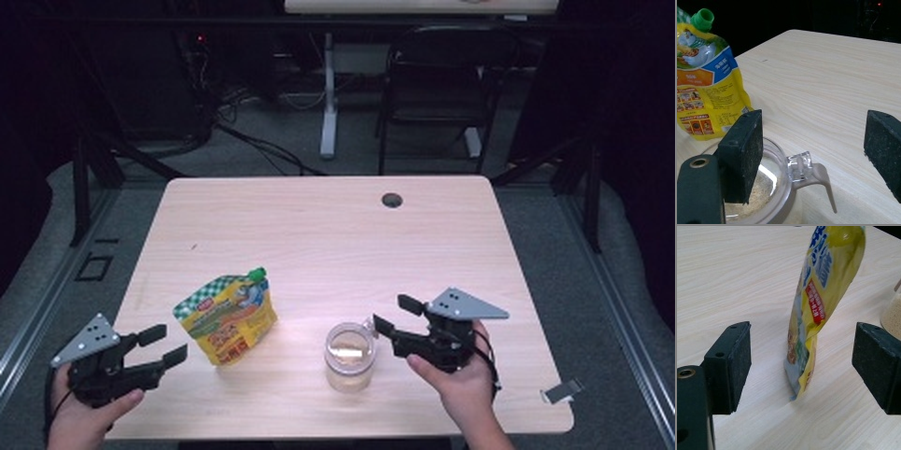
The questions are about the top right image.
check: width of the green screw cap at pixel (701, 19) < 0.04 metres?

yes

